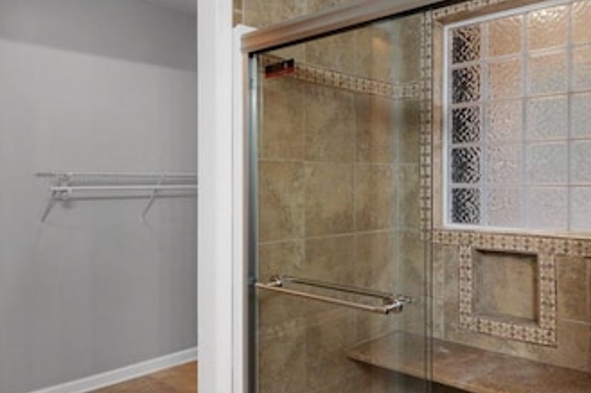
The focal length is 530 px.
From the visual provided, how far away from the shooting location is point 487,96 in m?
2.46

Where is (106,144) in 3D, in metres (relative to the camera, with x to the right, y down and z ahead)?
(-1.18, -0.34, 3.48)

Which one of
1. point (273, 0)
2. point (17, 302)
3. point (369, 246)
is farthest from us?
point (17, 302)

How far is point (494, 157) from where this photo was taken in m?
2.44

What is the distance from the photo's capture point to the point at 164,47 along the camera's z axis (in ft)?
12.2

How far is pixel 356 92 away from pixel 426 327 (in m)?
0.82

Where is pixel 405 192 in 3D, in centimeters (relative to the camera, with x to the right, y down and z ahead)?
(37, -1, 173)

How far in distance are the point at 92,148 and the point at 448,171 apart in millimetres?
2191

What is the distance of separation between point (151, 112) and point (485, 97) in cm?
225

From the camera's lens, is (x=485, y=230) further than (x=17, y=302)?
No

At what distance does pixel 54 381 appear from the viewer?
329 centimetres

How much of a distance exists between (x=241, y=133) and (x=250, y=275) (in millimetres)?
545

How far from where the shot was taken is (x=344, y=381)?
6.17ft

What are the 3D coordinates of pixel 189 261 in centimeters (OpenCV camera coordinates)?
(-74, 46, 391)

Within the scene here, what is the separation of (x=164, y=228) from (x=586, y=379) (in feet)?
8.93

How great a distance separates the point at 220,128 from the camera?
2.04m

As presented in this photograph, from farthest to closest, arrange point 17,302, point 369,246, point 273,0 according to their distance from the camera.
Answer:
point 17,302, point 273,0, point 369,246

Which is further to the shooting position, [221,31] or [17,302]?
[17,302]

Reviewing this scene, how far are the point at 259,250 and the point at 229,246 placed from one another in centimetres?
12

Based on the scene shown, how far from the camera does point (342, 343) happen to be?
6.20 ft

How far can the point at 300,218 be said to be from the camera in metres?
2.02

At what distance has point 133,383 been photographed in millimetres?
3537
